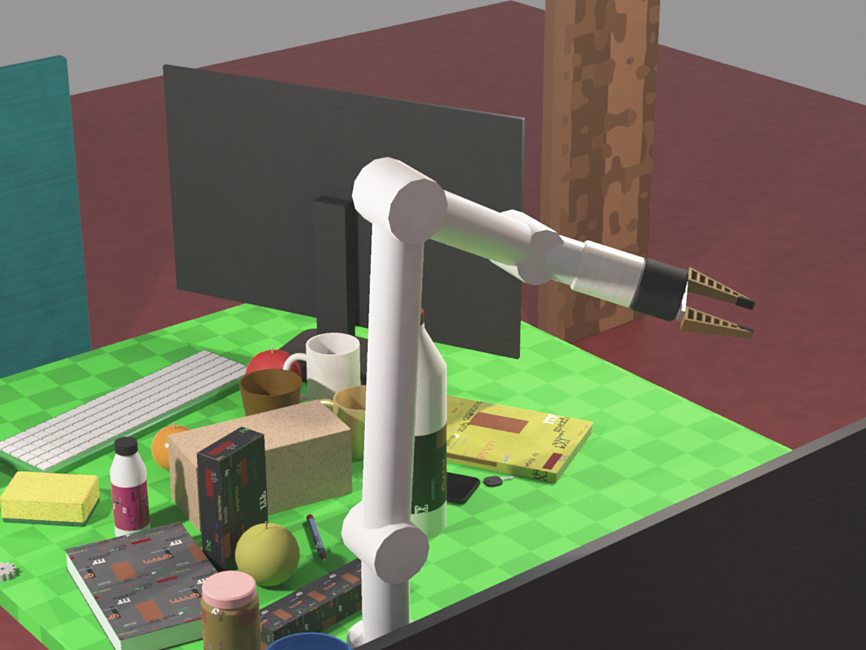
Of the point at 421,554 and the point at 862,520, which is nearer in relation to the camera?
the point at 421,554

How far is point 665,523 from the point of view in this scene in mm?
2285

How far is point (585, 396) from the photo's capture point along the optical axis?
9.347 ft

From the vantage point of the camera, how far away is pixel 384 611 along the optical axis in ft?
7.067

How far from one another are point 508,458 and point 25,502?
0.666 meters

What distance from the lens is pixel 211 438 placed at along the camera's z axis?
2.513 m

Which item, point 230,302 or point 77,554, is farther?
point 230,302

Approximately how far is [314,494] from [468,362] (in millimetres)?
494

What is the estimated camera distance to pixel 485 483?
259.9 centimetres

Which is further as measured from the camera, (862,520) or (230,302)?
(230,302)

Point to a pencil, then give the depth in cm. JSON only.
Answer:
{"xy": [316, 536], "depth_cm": 245.2}

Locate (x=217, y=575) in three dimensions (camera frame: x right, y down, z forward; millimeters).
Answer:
(-245, 284, 2125)

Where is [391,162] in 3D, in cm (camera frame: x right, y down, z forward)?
(-4.4, -17.3, 199.4)

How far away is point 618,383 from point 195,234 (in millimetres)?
712

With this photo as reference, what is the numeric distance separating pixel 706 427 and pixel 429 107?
0.620m

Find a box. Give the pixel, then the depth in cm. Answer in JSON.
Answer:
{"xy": [314, 604], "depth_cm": 225.3}

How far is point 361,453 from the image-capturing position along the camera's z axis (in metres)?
2.664

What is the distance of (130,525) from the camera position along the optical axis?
2.454 meters

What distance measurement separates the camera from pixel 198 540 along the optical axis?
2.464 m
